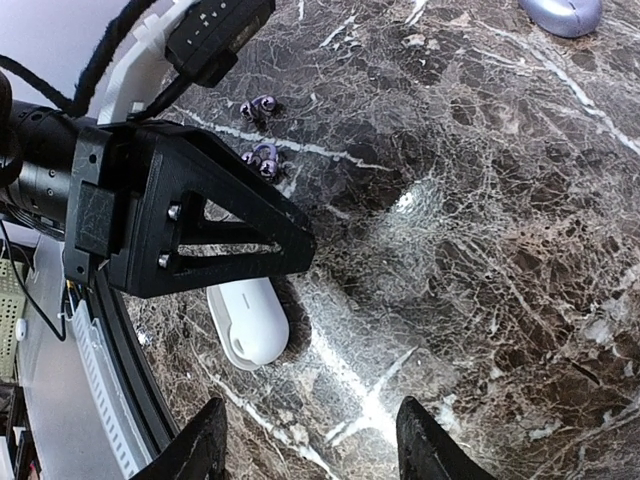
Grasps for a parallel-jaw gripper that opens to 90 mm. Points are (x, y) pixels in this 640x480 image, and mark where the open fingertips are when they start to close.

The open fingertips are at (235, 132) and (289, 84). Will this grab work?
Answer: Yes

